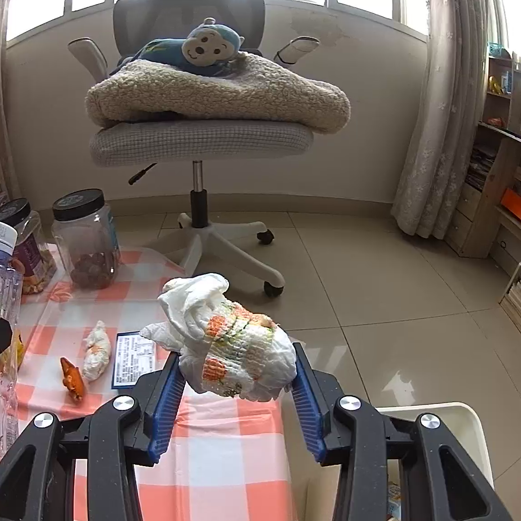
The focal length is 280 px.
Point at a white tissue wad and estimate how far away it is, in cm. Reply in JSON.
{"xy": [232, 351], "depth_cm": 9.5}
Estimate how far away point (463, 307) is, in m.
0.820
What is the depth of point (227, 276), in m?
0.917
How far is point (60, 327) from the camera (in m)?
0.372
